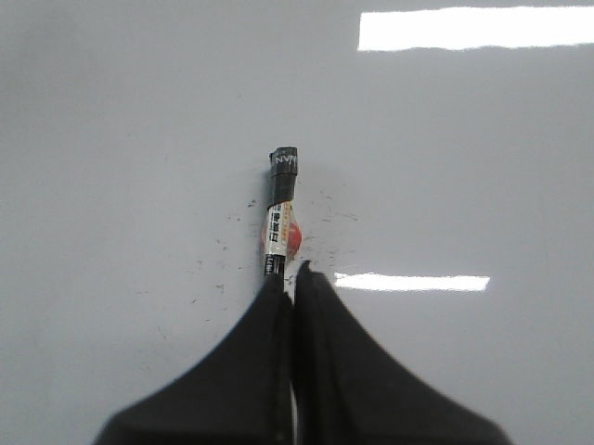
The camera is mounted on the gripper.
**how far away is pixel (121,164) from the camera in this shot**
0.357 m

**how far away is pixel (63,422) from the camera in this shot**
0.316 m

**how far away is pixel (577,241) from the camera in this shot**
0.344 m

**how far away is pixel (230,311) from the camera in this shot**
0.332 m

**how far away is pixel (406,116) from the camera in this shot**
0.366 m

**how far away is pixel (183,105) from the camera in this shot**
0.368 m

